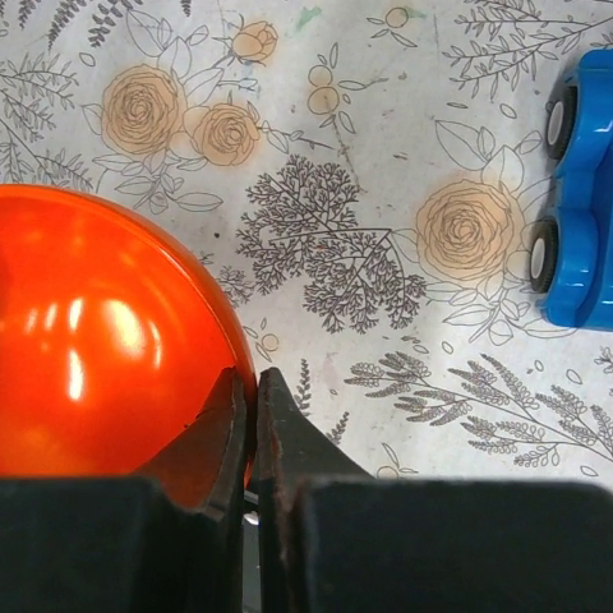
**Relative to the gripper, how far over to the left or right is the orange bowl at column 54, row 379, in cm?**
6.3 left

